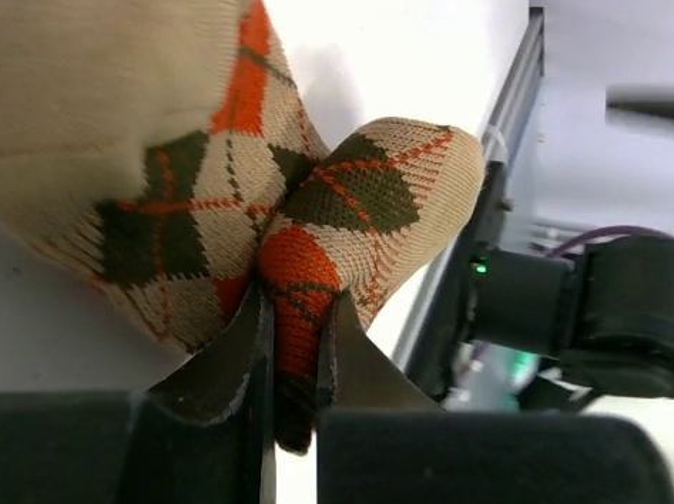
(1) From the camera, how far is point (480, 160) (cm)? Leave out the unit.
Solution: 15.9
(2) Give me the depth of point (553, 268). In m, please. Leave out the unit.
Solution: 0.345
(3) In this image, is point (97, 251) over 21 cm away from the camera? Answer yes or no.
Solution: no
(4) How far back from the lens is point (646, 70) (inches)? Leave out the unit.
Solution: 20.3
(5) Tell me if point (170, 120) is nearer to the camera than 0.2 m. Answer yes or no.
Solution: yes
